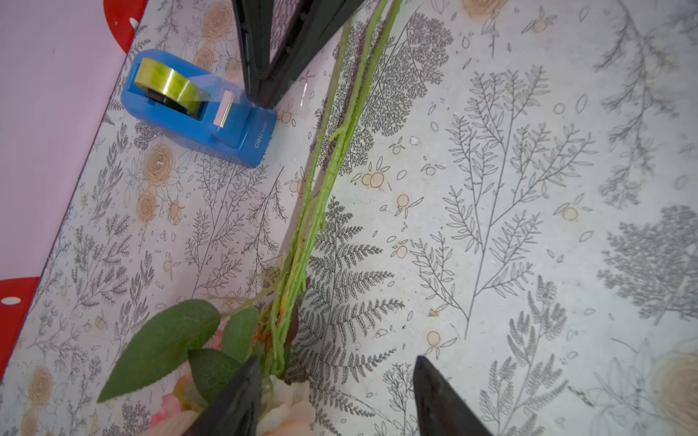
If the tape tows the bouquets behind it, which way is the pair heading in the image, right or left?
left
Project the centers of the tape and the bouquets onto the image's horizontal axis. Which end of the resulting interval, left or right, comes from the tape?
left
